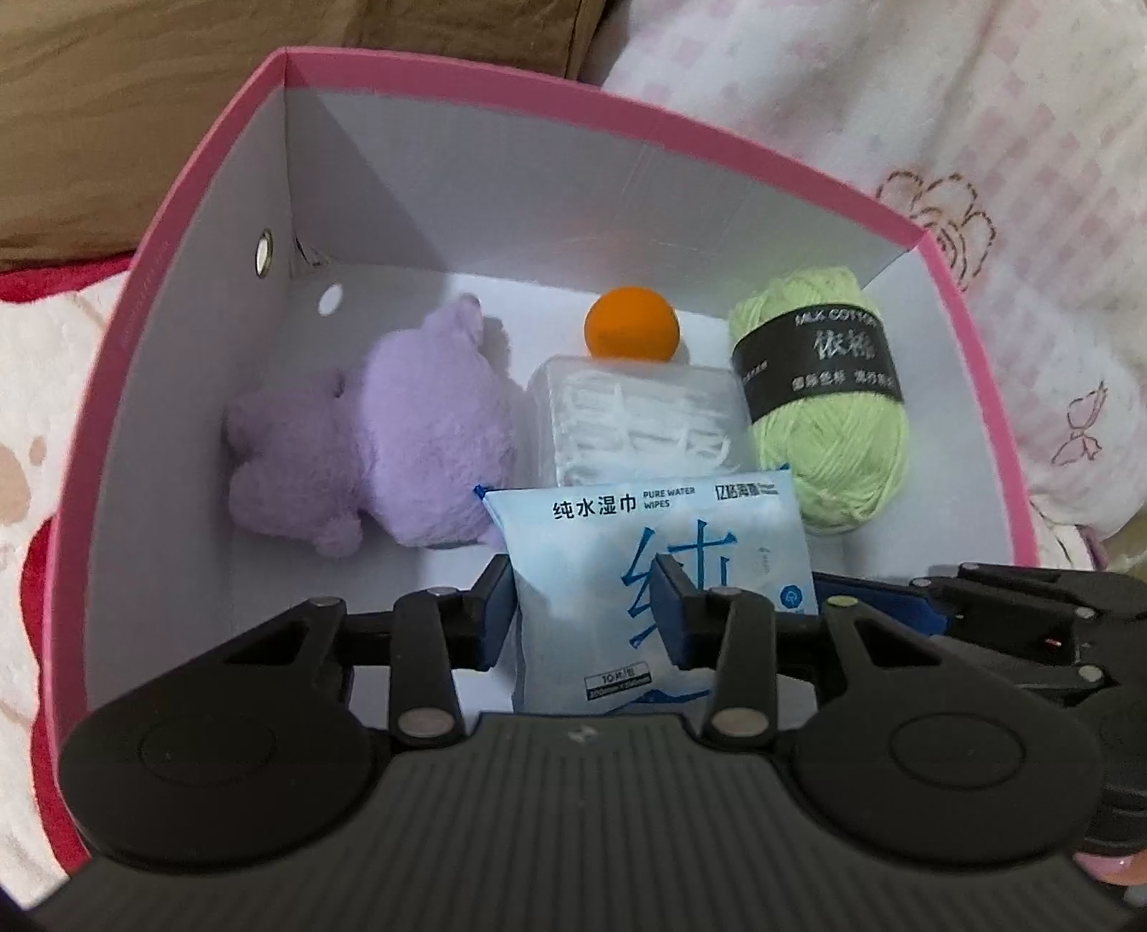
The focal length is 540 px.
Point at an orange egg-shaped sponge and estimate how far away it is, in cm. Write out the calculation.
Position in the image: (631, 323)
Opposite edges: (584, 322), (679, 326)
Size in the image = √((679 - 584)² + (326 - 322)²) = 95 px
Real size ≈ 4.0 cm
Depth = focal length · real size / size in the image = 540 · 4.0 / 95 = 22.7 cm
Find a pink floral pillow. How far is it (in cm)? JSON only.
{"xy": [933, 108], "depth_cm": 17.6}
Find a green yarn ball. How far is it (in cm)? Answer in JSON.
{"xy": [825, 416], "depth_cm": 19.1}
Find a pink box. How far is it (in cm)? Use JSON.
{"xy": [180, 216], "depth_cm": 9.3}
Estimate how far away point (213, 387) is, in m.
0.136
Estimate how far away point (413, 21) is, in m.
0.145
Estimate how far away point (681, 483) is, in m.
0.165
